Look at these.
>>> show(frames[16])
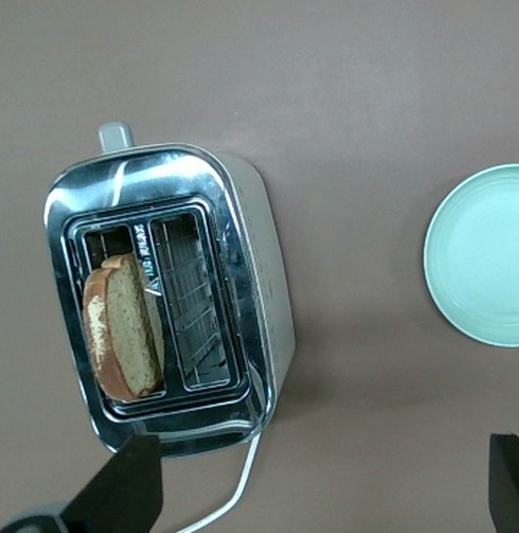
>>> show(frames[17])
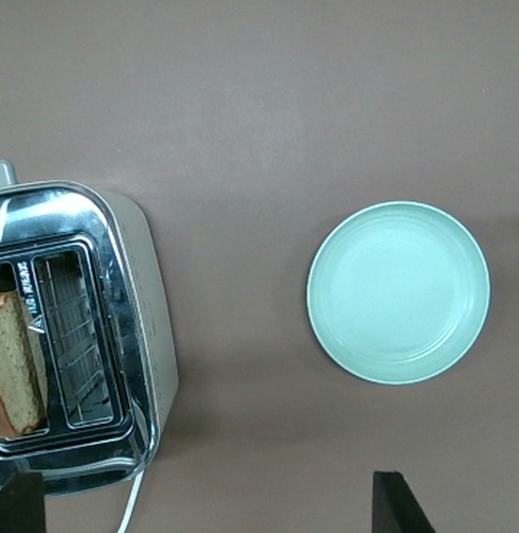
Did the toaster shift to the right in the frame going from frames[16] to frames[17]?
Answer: No
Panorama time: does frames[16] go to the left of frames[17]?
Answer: Yes
